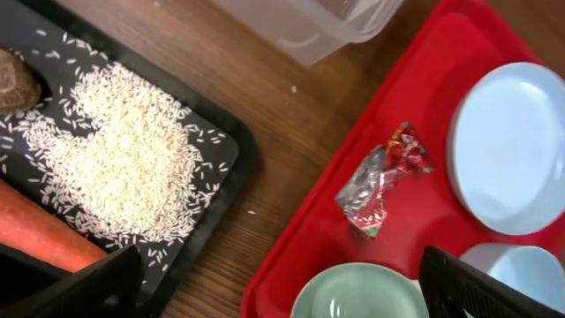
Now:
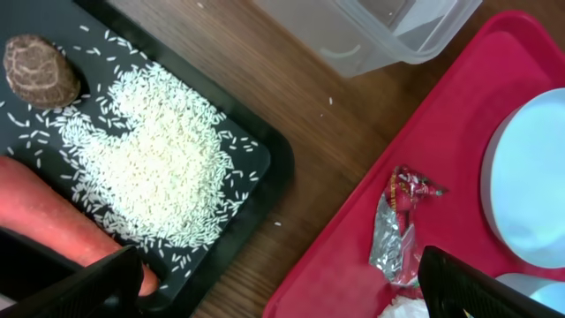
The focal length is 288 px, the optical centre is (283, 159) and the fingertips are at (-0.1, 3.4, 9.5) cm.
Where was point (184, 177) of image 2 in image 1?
[153, 172]
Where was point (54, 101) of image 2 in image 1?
[14, 105]
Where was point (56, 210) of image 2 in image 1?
[23, 212]
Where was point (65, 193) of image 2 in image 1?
[34, 197]
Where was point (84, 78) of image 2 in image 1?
[45, 81]
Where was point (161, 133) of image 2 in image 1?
[126, 131]
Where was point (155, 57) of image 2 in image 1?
[116, 57]
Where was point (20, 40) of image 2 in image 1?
out of view
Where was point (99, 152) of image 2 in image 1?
[65, 153]
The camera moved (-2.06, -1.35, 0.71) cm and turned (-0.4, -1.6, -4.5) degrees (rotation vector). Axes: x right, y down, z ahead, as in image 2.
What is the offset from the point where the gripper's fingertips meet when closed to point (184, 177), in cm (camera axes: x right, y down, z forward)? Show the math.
Match in image 1: (153, 172)
Lens distortion: small
Without the rotation = (153, 172) rotated by (0.4, 1.6, 4.5) degrees = (162, 160)
Parallax in x = 162 - 184 = -22 px
Pixels from centre = 162 - 283 = -121 px
Depth = (focal length * move right - pixels from centre * move ahead) / parallax = (288 * (-2.06) - (-121) * 0.71) / (-22) = (-593.28 - (-85.91)) / (-22) = -507.37 / (-22) = 23.1 cm
Right of the camera = (x - centre x) * depth / focal length = (184 - 283) * 23.1 / 288 = -7.9 cm
Down from the camera = (y - centre y) * depth / focal length = (177 - 159) * 23.1 / 288 = 1.4 cm
Offset = (right, down, depth) - fingertips = (-7.9, 1.4, 23.1) - (-0.1, 3.4, 9.5) = (-7.8, -2.0, 13.6) cm
Between the fingers? no
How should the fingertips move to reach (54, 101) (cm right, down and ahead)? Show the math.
Match in image 1: (14, 105)
Lens distortion: small
Without the rotation = (14, 105) rotated by (0.4, 1.6, 4.5) degrees = (33, 84)
Parallax in x = 33 - 54 = -21 px
Pixels from centre = 33 - 283 = -250 px
Depth = (focal length * move right - pixels from centre * move ahead) / parallax = (288 * (-2.06) - (-250) * 0.71) / (-21) = (-593.28 - (-177.5)) / (-21) = -415.78 / (-21) = 19.8 cm
Right of the camera: about -16.0 cm
Down from the camera: about -4.1 cm
Offset = (right, down, depth) - fingertips = (-16.0, -4.1, 19.8) - (-0.1, 3.4, 9.5) = (-15.9, -7.5, 10.3) cm
Between the fingers? no
